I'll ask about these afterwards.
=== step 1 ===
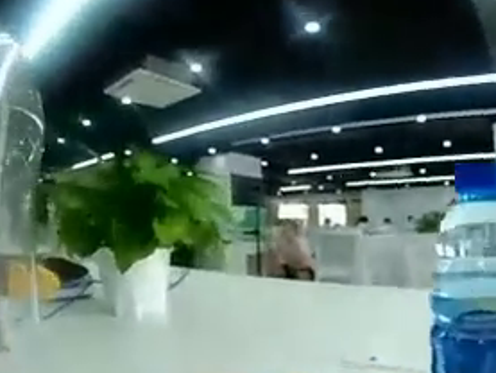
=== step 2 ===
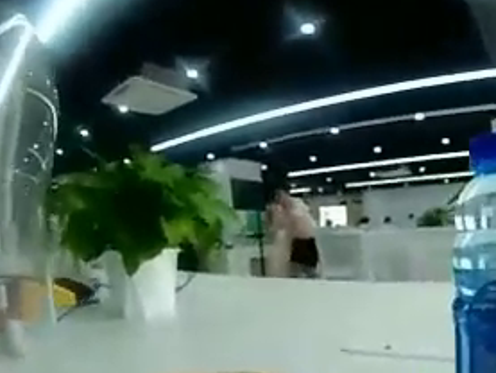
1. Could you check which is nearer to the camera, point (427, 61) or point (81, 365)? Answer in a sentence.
Looking at point (427, 61) and point (81, 365), the camera sits closer to point (81, 365).
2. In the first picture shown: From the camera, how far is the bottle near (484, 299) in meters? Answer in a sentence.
Seen from the camera, the bottle near (484, 299) lies at a depth of 0.16m.
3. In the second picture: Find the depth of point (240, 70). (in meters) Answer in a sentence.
Along the camera's viewing axis, point (240, 70) is 4.07m out.
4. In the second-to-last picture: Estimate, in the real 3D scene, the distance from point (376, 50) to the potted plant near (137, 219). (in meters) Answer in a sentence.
From point (376, 50) to the potted plant near (137, 219) it is 3.41m.
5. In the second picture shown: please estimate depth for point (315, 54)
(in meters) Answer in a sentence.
Point (315, 54) appears at a camera distance of 3.66m.
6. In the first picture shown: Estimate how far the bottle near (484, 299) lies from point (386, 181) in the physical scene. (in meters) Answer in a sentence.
The straight-line distance between point (386, 181) and the bottle near (484, 299) is 4.78m.
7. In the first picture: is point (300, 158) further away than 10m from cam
Nope
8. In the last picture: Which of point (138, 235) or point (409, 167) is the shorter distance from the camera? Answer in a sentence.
Looking at point (138, 235) and point (409, 167), the camera sits closer to point (138, 235).
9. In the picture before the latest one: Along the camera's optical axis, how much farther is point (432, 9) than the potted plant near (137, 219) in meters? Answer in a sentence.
The front-to-back separation from the potted plant near (137, 219) back to point (432, 9) is 2.03m.
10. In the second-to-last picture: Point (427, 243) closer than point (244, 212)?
Yep
